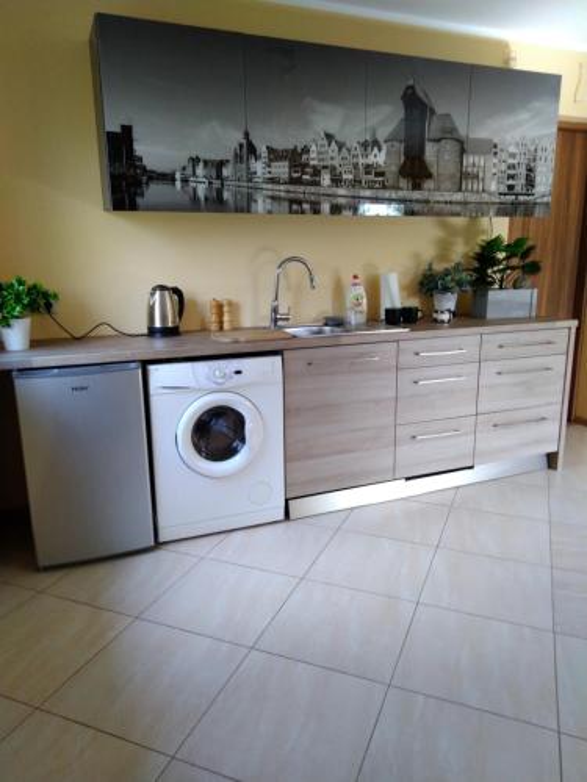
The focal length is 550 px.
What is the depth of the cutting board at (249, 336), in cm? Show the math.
Edges: (211, 338), (287, 333)
Actual size: about 36.3 cm
Size in pixels = sqrt((287 - 211)^2 + (338 - 333)^2) = 76 px
Distance = focal length * actual size / size in pixels = 550 * 36.3 / 76 = 262.7 cm
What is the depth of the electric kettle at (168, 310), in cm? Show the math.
Edges: (165, 284), (165, 336)
Actual size: about 23.9 cm
Size in pixels = 336 - 284 = 52 px
Distance = focal length * actual size / size in pixels = 550 * 23.9 / 52 = 252.8 cm
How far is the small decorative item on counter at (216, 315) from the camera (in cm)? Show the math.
Edges: (216, 298), (216, 331)
Actual size: about 16.9 cm
Size in pixels = 331 - 298 = 33 px
Distance = focal length * actual size / size in pixels = 550 * 16.9 / 33 = 281.7 cm
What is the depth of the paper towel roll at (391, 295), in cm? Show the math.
Edges: (381, 273), (384, 318)
Actual size: about 25.0 cm
Size in pixels = sqrt((384 - 381)^2 + (318 - 273)^2) = 45 px
Distance = focal length * actual size / size in pixels = 550 * 25.0 / 45 = 305.6 cm
